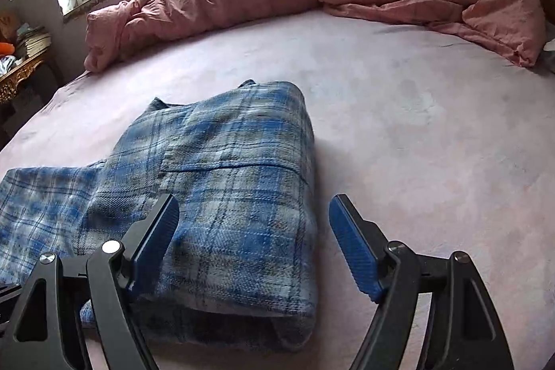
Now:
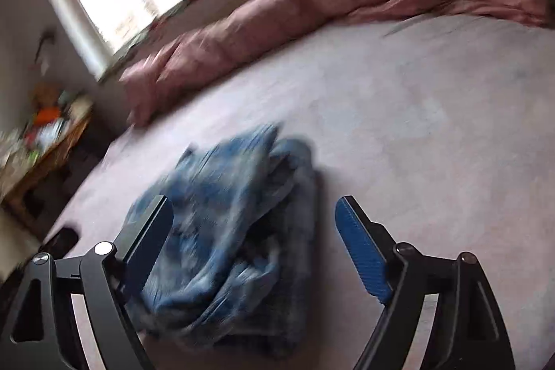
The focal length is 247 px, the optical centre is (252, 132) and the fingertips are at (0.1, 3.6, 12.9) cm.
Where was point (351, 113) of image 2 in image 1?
[346, 89]
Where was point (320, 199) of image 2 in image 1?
[319, 168]
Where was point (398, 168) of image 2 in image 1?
[400, 148]
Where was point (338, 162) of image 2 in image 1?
[336, 133]
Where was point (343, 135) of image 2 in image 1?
[339, 108]
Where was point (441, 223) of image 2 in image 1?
[447, 206]
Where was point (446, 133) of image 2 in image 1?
[444, 125]
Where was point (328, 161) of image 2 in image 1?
[325, 129]
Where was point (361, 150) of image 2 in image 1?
[359, 125]
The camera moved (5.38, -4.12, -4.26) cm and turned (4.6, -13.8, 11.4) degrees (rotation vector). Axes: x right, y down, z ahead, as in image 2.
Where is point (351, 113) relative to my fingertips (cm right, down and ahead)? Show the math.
Same point in image 1: (346, 89)
Lens distortion: small
Corrected for the turn = (346, 89) rotated by (-4.6, 13.8, -11.4) degrees = (410, 79)
Shift in x = 410 - 351 = 59 px
Pixels from centre = 410 - 252 = 158 px
Depth = (focal length * move right - pixels from centre * move ahead) / shift = (247 * 5.38 - 158 * (-4.26)) / 59 = (1328.86 - (-673.08)) / 59 = 2001.94 / 59 = 33.9 cm
Right of the camera ~ 14.4 cm
Down from the camera ~ -2.9 cm
From the fingertips = (right, down, depth) - fingertips = (14.4, -2.9, 33.9) - (0.1, 3.6, 12.9) = (14.3, -6.5, 21.0) cm
Between the fingers? no
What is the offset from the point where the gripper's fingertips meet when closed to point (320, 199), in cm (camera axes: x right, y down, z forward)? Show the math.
Same point in image 1: (319, 168)
Lens distortion: small
Corrected for the turn = (319, 168) rotated by (-4.6, 13.8, -11.4) degrees = (399, 171)
Shift in x = 399 - 320 = 79 px
Pixels from centre = 399 - 252 = 147 px
Depth = (focal length * move right - pixels from centre * move ahead) / shift = (247 * 5.38 - 147 * (-4.26)) / 79 = (1328.86 - (-626.22)) / 79 = 1955.08 / 79 = 24.7 cm
Right of the camera ~ 7.1 cm
Down from the camera ~ 7.1 cm
From the fingertips = (right, down, depth) - fingertips = (7.1, 7.1, 24.7) - (0.1, 3.6, 12.9) = (7.0, 3.5, 11.8) cm
Between the fingers? no
